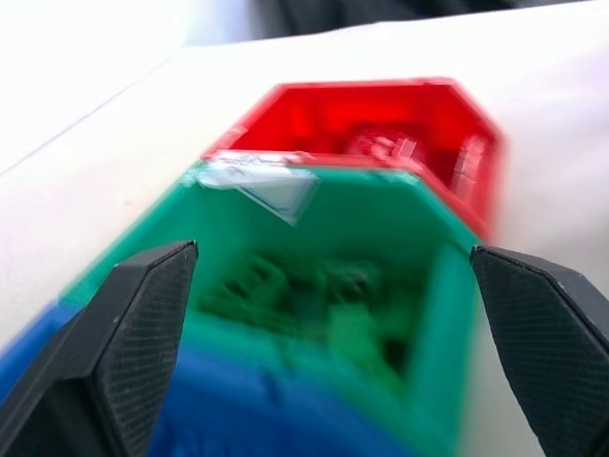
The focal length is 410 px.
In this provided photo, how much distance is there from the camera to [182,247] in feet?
0.32

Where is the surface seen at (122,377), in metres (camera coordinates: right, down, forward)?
(-0.028, 0.023, 0.063)

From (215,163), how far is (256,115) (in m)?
0.08

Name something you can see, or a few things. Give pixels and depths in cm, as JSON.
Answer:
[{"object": "red bin", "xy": [389, 116], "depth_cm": 31.2}]

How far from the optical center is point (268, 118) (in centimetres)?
31.5

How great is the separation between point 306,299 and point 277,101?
0.17 meters

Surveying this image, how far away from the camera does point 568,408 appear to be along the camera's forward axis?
0.07 metres

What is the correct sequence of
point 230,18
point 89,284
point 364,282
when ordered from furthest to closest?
point 230,18, point 364,282, point 89,284

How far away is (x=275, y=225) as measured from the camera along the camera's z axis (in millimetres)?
240

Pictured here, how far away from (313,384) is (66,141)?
601 mm

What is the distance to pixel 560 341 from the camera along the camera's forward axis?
68 mm

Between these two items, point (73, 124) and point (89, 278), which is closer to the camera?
point (89, 278)

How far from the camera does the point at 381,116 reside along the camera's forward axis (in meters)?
0.32

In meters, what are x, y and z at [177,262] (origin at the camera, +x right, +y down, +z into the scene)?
(-0.028, 0.007, 0.091)

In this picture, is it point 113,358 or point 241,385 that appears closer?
point 113,358

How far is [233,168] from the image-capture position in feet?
0.76

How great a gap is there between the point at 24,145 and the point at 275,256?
1.519 ft

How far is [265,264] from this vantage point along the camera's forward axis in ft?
0.83
